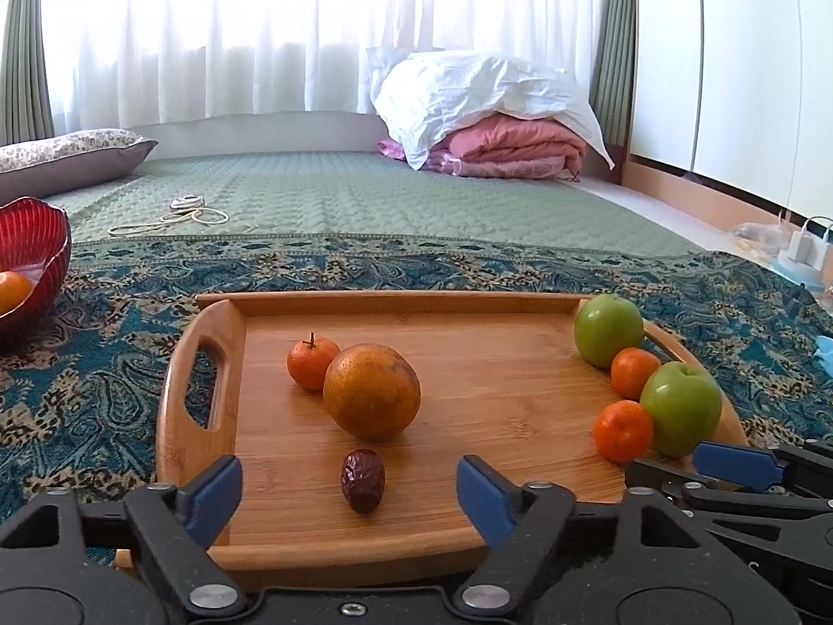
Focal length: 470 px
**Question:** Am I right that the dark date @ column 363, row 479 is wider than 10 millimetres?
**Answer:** yes

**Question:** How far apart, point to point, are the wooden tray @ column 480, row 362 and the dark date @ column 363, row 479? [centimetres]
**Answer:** 16.3 centimetres

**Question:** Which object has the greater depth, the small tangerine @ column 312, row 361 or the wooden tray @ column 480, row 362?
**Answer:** the wooden tray

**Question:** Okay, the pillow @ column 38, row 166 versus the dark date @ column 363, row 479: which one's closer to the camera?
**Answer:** the dark date

